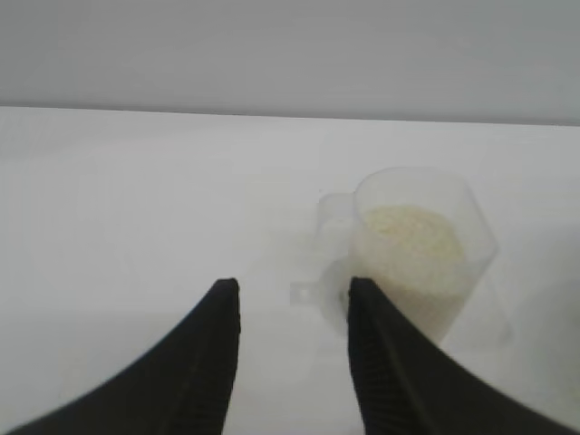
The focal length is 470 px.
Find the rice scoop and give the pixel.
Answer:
(421,249)

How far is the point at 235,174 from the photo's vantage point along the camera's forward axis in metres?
0.383

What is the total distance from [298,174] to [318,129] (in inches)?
2.95

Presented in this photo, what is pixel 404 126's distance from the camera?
45.1 centimetres

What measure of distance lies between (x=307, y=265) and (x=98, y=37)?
0.305m

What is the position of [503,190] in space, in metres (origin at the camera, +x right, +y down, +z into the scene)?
(0.168, -0.012, 0.380)

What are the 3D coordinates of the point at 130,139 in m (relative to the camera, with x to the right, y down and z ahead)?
(-0.145, -0.058, 0.413)

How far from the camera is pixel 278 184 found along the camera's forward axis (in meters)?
0.376

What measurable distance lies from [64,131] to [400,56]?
0.316 m

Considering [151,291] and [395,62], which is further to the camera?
[395,62]

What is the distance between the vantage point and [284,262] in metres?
0.314

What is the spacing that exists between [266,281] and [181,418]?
9.37 inches

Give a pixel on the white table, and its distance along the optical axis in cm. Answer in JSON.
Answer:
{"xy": [137, 227], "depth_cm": 33.1}

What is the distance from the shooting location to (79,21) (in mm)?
433

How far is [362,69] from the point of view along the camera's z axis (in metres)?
0.462

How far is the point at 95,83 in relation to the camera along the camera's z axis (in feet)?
1.536

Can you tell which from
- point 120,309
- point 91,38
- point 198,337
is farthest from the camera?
point 91,38

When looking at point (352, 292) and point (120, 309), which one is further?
point (120, 309)

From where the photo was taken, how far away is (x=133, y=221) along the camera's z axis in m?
0.335
